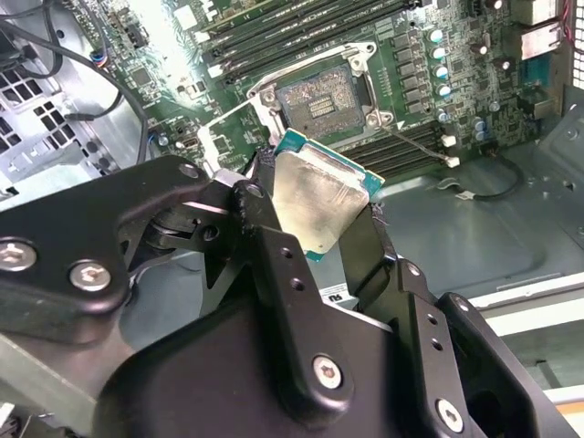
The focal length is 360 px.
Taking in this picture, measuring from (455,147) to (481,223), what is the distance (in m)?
0.068

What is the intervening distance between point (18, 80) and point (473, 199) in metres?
0.358

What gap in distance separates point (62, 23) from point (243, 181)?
0.253 metres

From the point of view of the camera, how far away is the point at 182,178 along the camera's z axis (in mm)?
100

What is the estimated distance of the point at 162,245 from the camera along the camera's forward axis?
10.0 cm

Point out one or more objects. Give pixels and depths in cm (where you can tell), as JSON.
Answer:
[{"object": "thin wire locking lever", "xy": [424, 149]}, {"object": "cpu", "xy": [321, 197], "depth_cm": 14.8}]

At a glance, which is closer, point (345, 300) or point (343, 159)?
point (343, 159)

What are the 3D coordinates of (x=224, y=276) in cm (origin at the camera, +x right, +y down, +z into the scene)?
(-1.8, 1.6, 9.9)

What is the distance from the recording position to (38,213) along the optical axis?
66mm

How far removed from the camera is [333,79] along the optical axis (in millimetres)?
272

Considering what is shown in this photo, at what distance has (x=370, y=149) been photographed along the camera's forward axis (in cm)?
30.5

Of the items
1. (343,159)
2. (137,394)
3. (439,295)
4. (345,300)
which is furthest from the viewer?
(345,300)

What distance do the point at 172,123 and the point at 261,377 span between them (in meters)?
0.274

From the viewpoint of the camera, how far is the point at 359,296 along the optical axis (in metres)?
0.129

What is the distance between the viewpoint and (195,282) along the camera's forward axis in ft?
1.074

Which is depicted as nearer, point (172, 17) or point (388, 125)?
point (172, 17)

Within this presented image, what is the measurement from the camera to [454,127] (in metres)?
0.288

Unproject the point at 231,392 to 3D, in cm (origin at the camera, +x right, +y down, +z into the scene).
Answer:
(-0.9, 2.8, 5.8)
